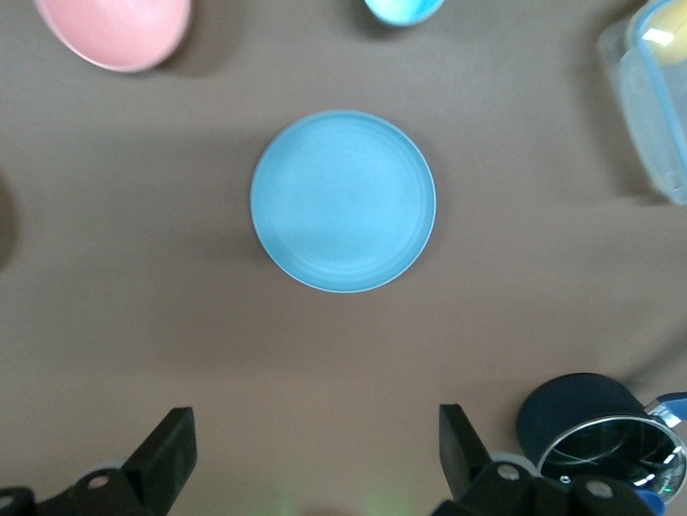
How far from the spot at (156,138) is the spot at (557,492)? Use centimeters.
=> Close to 47.4 centimeters.
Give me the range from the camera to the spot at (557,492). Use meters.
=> It's roughly 0.102 meters from the lens.
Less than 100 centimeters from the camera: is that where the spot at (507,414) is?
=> Yes
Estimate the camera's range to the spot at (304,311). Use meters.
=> Close to 0.516 meters.
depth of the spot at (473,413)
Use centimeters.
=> About 56.0 centimeters.
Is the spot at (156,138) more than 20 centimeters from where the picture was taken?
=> Yes
